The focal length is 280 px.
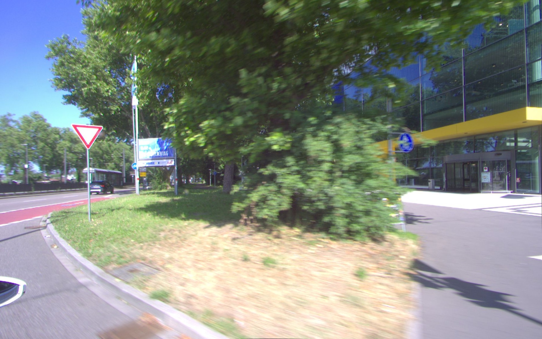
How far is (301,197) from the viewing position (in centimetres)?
582

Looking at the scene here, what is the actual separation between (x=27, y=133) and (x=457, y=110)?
288ft

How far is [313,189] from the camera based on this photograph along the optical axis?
15.5 ft

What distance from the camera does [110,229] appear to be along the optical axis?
722 centimetres

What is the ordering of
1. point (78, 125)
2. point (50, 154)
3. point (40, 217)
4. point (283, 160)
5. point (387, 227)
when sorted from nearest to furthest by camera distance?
point (283, 160) < point (387, 227) < point (78, 125) < point (40, 217) < point (50, 154)

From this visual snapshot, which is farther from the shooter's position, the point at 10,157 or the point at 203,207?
the point at 10,157

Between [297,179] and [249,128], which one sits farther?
[249,128]

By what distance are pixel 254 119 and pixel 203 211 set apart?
5.82 metres

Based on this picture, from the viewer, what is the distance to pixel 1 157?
65326mm

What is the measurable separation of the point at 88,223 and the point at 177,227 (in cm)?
312

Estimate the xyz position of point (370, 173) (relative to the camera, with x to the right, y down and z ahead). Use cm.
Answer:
(205, -2, 573)

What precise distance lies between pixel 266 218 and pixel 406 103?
164 inches

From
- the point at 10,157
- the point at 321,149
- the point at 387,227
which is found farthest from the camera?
the point at 10,157

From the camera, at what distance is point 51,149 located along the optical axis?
70.4 metres

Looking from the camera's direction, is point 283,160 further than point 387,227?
No

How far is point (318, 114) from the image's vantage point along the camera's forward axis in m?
5.69

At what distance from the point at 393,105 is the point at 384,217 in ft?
9.42

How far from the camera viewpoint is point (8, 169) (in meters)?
64.2

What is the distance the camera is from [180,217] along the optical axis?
8.75 m

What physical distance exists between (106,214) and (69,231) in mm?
2618

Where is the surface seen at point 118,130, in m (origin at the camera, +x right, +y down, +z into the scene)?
(-17.71, -4.96, 32.22)

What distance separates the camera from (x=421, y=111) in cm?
2623

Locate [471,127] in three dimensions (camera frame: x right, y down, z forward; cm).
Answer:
(1425, -320, 1975)
